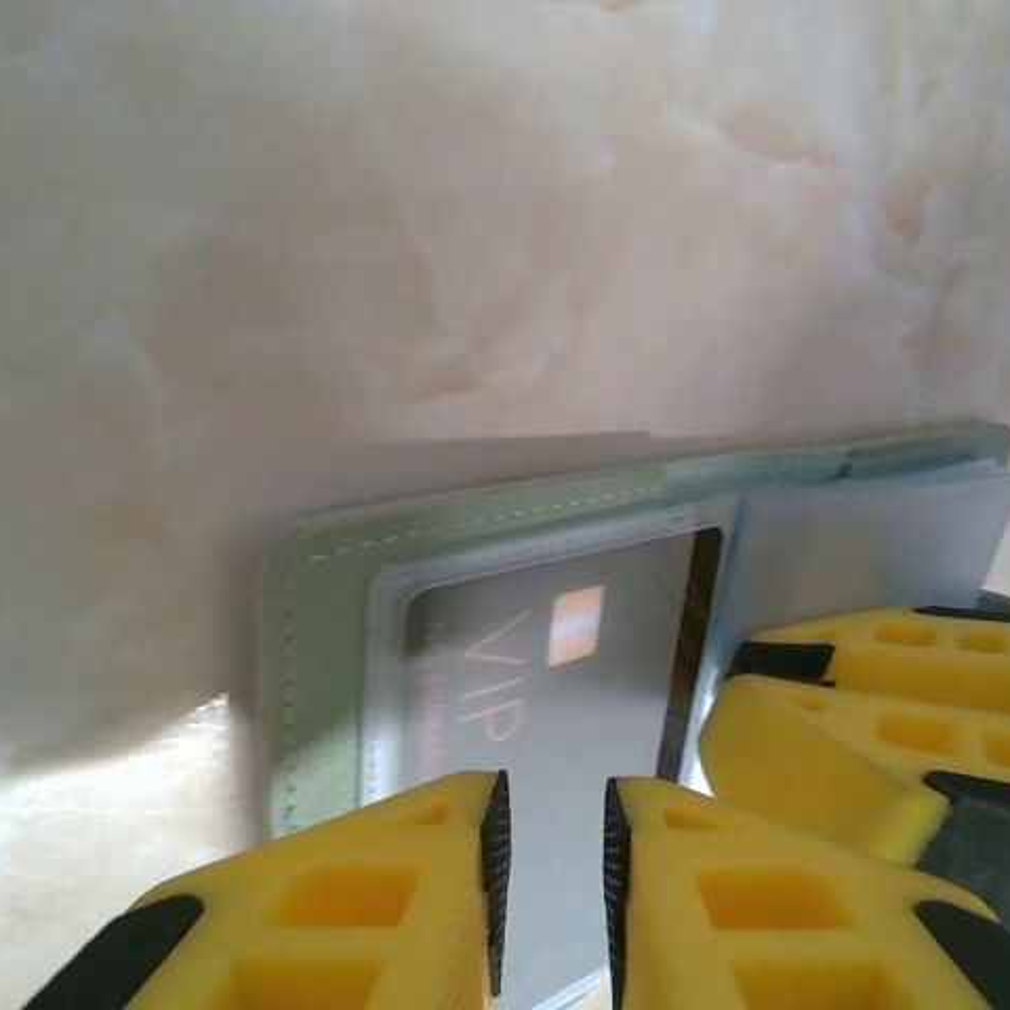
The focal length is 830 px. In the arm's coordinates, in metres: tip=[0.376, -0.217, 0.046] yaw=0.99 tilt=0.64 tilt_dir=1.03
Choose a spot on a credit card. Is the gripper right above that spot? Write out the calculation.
Credit card: pixel (524, 684)
Going straight down, the gripper lands at: (464, 717)
Gap right in the picture ≈ 0.010 m
Gap up in the picture ≈ 0.002 m
Picture right, in the arm's axes = (cos(yaw), sin(yaw)) = (cos(0.99), sin(0.99)) = (0.549, 0.836)
Picture up, in the arm's axes = (-sin(yaw), cos(yaw)) = (-0.836, 0.549)
Move = gap right × picture right + gap up × picture up = 0.010 × (0.549, 0.836) + 0.002 × (-0.836, 0.549) = (0.004, 0.009) m
New position = tip + move = (0.376, -0.217) + (0.004, 0.009) = (0.380, -0.208) m
Length of the move = √(0.004² + 0.009²) = 0.010 m
Lined up (within 0.02 m)? 0.010 < 0.02, so yes
